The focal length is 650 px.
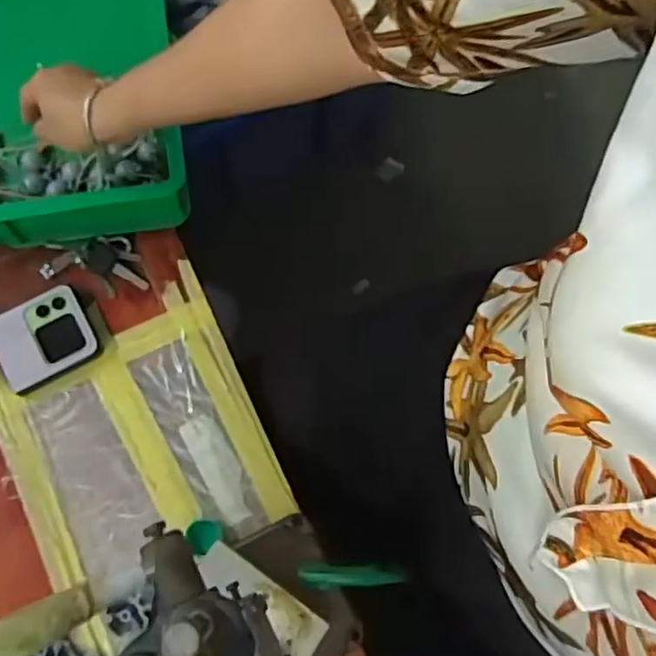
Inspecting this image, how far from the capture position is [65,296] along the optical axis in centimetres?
60.4

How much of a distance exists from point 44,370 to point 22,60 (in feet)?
1.26

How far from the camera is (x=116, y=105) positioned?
457 mm

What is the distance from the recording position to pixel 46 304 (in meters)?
0.60

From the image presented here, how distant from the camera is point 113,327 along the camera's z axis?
0.62 meters

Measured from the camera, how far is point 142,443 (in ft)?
1.92

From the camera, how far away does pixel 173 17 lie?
1045 mm

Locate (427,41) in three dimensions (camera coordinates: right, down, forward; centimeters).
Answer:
(4.6, -13.6, 31.3)

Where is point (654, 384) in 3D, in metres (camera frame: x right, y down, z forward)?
(0.109, 0.019, 0.230)

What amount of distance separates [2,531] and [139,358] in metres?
0.19

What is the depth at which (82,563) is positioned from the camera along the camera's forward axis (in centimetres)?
54.9

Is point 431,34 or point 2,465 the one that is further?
point 2,465

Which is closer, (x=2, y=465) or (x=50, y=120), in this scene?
(x=50, y=120)

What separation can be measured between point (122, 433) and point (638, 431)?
46.2 cm

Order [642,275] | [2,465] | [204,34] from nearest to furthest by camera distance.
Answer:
[642,275] < [204,34] < [2,465]

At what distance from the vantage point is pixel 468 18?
0.940 ft

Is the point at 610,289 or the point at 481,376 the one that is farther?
the point at 481,376

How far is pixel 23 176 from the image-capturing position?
0.64 m

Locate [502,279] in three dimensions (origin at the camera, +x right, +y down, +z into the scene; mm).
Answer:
(141, -40, 550)

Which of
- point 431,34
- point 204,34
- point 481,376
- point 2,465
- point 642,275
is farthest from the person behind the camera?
point 2,465

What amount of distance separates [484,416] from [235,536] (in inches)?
9.70

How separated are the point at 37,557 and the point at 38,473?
0.240ft

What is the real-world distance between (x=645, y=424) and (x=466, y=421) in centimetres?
26.0
